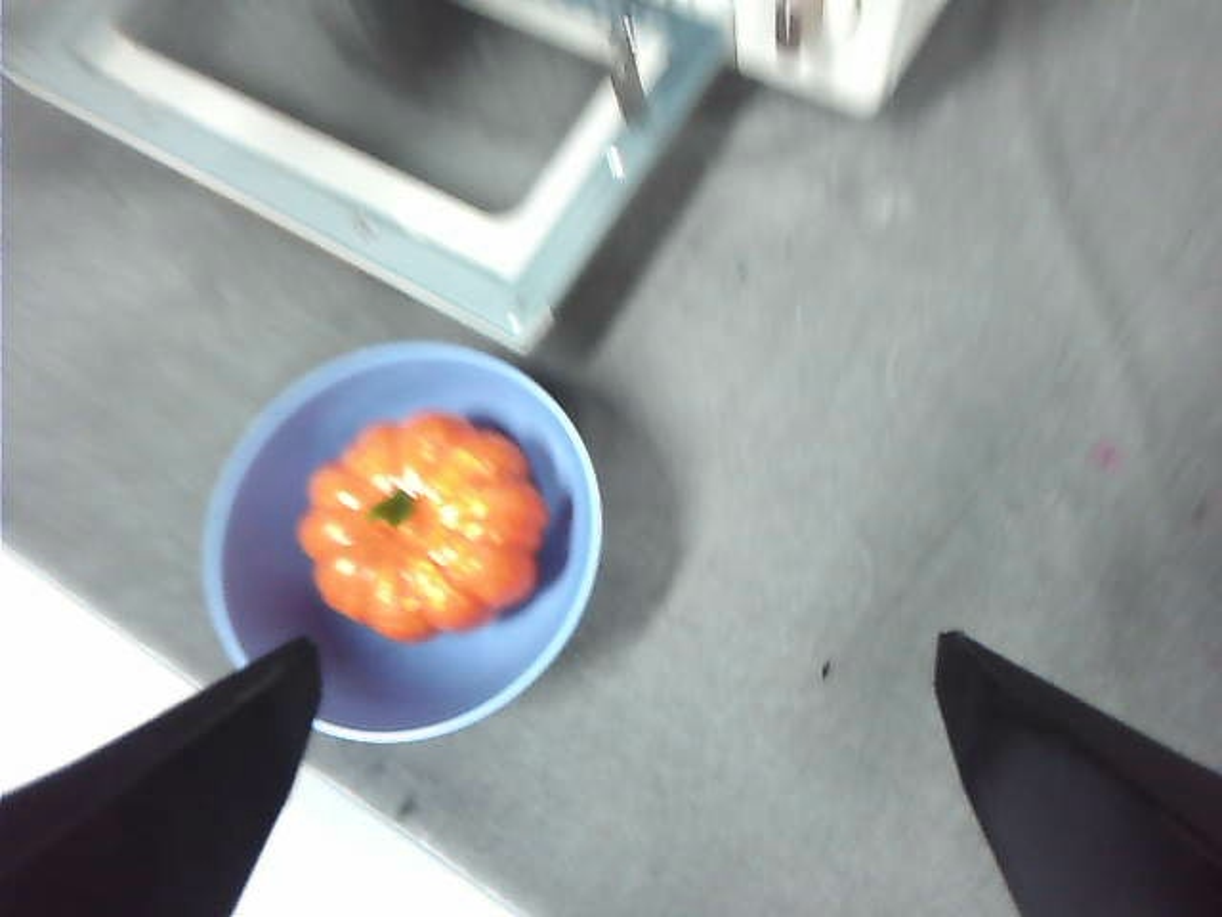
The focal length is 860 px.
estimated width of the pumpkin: 7.9 centimeters
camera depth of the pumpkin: 28.8 centimeters
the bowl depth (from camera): 29.6 centimeters
